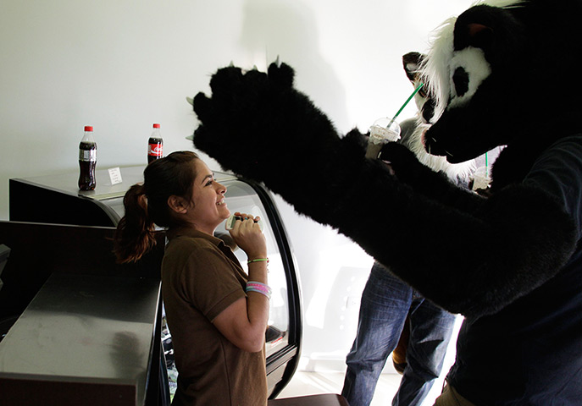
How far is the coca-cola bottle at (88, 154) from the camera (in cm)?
163.7
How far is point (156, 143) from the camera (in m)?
1.949
